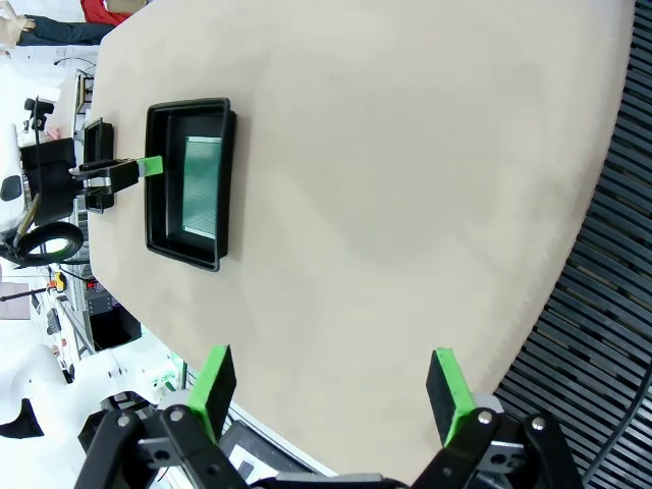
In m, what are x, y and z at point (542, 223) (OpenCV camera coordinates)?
(0.143, -0.020, 0.211)

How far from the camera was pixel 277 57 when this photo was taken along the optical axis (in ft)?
1.06

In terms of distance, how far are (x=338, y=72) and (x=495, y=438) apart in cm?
29.2

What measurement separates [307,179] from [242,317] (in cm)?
18.7

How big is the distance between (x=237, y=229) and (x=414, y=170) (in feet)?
0.71

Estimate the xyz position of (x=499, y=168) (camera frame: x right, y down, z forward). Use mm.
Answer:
(118, -58, 224)

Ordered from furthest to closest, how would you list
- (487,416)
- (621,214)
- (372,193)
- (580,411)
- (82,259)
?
(82,259)
(372,193)
(580,411)
(621,214)
(487,416)

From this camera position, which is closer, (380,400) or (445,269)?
(445,269)

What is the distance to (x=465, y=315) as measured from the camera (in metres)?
0.25

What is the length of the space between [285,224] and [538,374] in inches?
10.10

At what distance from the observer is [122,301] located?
0.67 metres

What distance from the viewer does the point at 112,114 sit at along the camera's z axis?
0.60m

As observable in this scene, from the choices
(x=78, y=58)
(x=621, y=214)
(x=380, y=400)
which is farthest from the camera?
(x=78, y=58)

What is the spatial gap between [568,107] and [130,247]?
0.67 metres

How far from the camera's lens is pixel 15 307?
2.10 m

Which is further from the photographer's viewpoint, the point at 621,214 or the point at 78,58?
the point at 78,58

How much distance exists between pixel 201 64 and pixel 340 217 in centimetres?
28.6

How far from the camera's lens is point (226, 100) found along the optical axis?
34.5cm

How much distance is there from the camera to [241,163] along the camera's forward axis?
0.38 meters

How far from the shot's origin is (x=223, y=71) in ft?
1.24

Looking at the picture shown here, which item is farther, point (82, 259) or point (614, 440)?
point (82, 259)

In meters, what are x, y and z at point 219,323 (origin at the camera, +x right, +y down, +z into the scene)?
(-0.137, 0.090, 0.449)

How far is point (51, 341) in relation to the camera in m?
2.13
